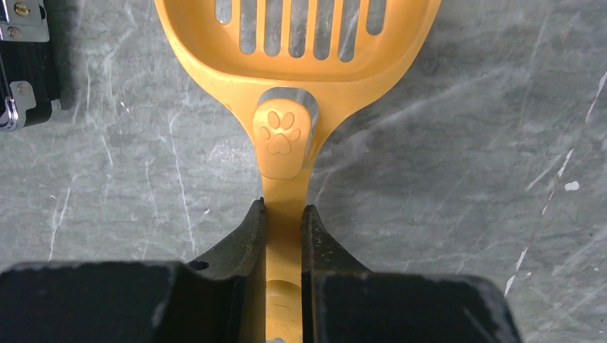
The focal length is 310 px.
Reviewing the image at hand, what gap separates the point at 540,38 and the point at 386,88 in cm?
9.7

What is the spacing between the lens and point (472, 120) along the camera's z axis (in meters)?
0.16

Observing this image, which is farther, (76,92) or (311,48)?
(76,92)

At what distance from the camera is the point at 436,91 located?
16.1 cm

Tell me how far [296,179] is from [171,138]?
0.11 metres

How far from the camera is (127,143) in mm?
195

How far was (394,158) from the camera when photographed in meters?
0.18

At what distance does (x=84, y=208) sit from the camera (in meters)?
0.22

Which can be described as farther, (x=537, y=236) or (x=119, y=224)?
(x=119, y=224)

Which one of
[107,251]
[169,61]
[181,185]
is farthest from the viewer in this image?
[107,251]

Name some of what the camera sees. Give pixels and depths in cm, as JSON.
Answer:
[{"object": "tabletop", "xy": [466, 179], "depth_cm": 17.6}, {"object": "yellow scoop", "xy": [286, 136], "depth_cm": 10.9}, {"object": "tiny white fleck", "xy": [572, 186], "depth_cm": 16.9}]

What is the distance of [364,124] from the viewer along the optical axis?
17.2 centimetres

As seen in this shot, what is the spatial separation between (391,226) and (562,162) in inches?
3.85

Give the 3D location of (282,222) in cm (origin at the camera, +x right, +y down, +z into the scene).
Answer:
(-0.9, 2.1, 13.5)

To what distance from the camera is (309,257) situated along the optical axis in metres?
0.09

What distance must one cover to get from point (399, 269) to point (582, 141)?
0.12 m

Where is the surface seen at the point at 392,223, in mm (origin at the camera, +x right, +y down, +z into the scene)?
(56, 31, 192)

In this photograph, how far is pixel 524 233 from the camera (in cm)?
18.3
